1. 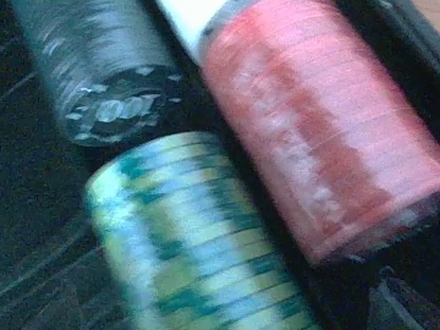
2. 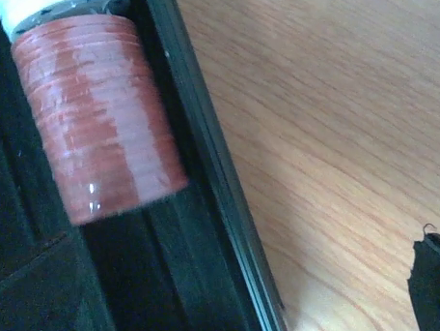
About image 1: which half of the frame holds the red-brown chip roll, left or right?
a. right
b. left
a. right
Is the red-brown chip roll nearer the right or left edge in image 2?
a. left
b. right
a. left
